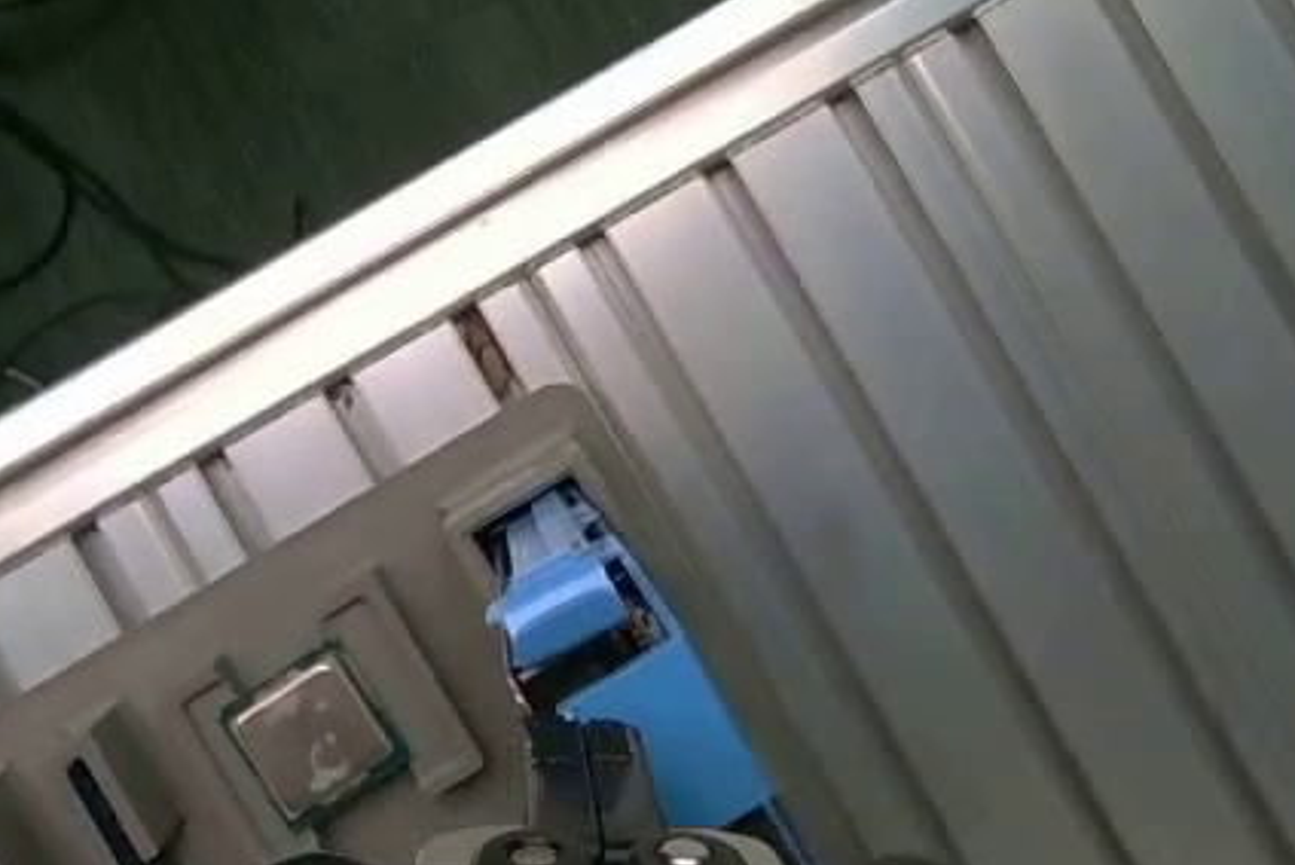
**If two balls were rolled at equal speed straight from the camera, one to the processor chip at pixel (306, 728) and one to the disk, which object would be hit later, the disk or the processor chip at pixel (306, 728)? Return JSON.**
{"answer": "the processor chip"}

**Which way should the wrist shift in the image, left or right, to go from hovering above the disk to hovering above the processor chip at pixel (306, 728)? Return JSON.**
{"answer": "left"}

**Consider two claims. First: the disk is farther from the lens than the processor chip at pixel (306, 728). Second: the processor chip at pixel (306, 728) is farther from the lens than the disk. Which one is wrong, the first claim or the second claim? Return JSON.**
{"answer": "the first claim"}

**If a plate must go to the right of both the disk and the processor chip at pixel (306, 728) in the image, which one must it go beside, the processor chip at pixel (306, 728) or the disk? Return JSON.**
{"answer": "the disk"}

